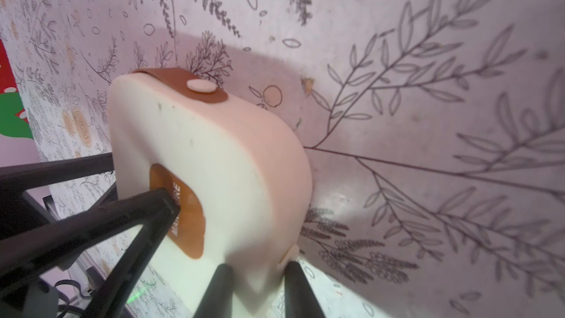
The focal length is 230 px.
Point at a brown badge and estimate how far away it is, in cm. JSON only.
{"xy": [184, 225], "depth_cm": 10.3}
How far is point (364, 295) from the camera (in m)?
0.091
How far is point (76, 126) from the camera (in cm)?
24.2
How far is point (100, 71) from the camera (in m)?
0.174
